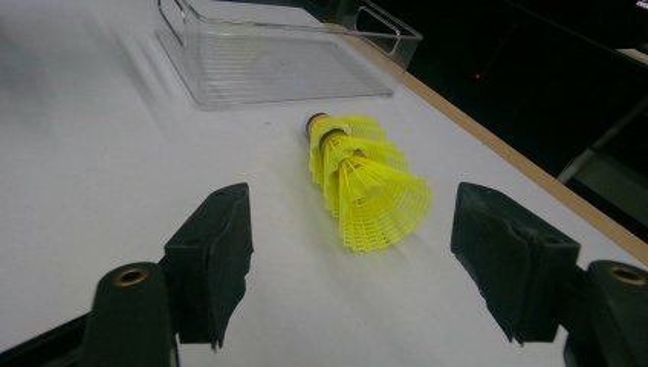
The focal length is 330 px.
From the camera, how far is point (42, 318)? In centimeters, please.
About 14.6cm

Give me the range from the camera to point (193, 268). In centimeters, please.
About 6.5cm

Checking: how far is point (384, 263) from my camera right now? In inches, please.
About 8.9in

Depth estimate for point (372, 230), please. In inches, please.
About 9.2in

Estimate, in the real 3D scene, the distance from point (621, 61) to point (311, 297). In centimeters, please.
About 109.2cm

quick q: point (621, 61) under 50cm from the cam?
No

